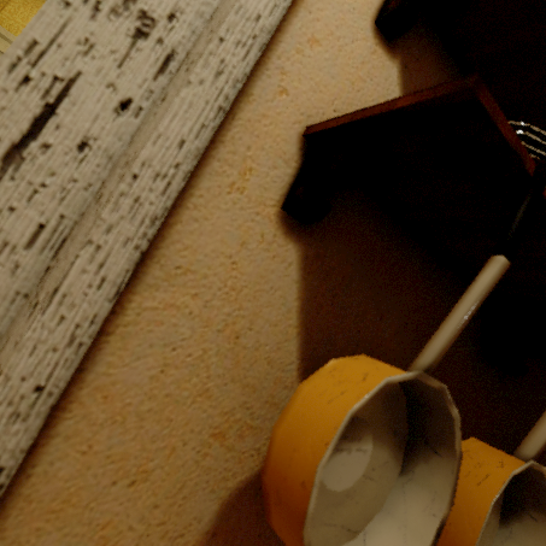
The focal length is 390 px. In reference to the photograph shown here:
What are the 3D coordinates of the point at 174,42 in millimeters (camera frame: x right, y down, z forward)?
(-124, -292, 466)

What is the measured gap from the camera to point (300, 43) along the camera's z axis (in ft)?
1.88

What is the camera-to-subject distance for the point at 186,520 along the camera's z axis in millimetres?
572

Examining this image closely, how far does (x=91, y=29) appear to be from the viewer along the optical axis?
42cm

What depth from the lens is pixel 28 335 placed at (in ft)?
1.26

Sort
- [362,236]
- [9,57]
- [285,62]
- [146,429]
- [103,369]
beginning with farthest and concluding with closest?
[362,236]
[285,62]
[146,429]
[103,369]
[9,57]

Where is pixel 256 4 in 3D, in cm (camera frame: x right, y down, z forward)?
(-2, -34, 46)

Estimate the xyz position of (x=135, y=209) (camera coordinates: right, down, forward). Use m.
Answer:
(-0.15, -0.07, 0.42)

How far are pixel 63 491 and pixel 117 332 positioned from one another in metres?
0.19

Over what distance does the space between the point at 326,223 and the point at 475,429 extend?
0.70 meters

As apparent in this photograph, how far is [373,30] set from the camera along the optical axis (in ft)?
2.13

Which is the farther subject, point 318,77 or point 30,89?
point 318,77

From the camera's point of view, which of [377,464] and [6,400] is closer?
[6,400]

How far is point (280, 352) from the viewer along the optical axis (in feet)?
2.05

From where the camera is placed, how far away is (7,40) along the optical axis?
3.67 metres

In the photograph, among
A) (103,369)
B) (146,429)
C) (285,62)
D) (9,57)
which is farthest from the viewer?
(285,62)

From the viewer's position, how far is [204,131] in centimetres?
45

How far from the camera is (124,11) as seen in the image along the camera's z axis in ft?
1.42

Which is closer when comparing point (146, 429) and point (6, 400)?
point (6, 400)

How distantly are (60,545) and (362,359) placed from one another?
0.41m

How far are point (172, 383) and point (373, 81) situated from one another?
1.97ft

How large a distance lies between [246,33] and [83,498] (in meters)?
0.60

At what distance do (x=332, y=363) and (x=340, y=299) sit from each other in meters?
0.22
